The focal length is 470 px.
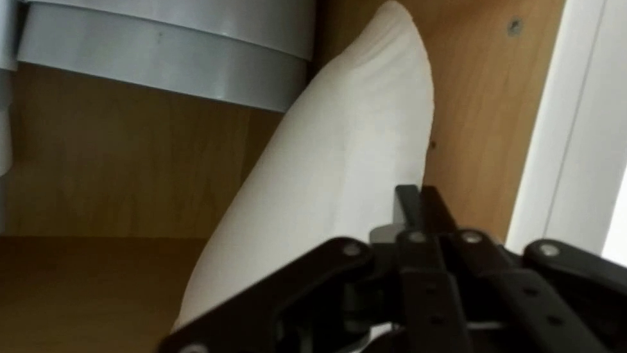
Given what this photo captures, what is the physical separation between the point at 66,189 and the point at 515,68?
383 millimetres

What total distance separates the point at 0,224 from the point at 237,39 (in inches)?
7.10

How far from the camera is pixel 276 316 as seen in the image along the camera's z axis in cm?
9.5

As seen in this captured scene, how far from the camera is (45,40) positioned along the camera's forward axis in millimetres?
236

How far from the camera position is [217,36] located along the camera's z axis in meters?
0.241

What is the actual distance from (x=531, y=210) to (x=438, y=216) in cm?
4.7

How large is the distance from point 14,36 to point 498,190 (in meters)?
0.265

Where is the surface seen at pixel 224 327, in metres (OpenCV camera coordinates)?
(-0.017, 0.029, 0.091)

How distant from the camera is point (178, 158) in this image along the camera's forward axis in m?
0.440

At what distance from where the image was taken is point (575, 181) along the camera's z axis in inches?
6.25

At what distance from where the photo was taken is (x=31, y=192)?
0.407m

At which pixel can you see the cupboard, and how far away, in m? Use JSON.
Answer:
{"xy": [489, 72], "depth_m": 0.174}

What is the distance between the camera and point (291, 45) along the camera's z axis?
274 mm

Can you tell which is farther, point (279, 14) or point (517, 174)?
point (279, 14)

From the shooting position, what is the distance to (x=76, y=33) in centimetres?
22.8

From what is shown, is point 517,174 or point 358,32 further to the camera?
point 358,32

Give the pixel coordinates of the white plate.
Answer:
[324, 174]

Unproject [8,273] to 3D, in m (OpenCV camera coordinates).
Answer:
(-0.220, 0.070, 0.350)
